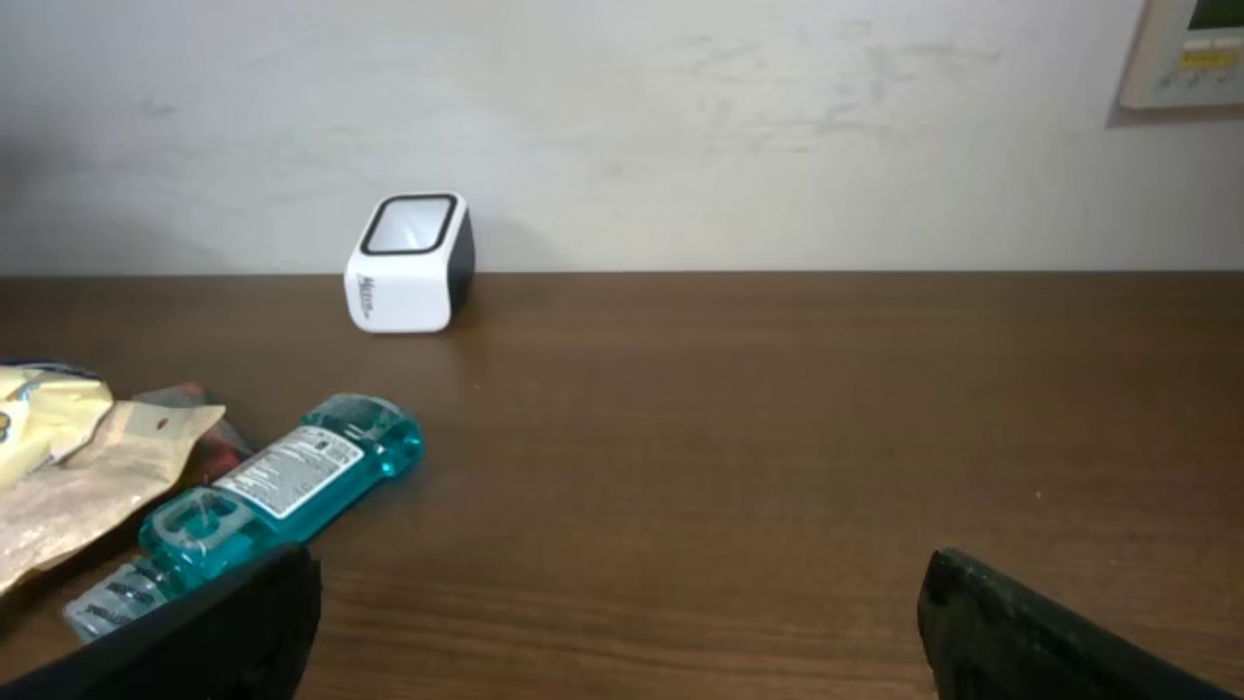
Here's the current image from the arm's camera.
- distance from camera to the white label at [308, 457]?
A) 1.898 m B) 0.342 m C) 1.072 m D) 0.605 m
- B
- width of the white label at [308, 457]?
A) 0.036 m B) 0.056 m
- B
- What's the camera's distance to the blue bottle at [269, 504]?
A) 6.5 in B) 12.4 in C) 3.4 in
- B
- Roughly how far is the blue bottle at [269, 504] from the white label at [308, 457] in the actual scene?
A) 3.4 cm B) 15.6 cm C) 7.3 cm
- A
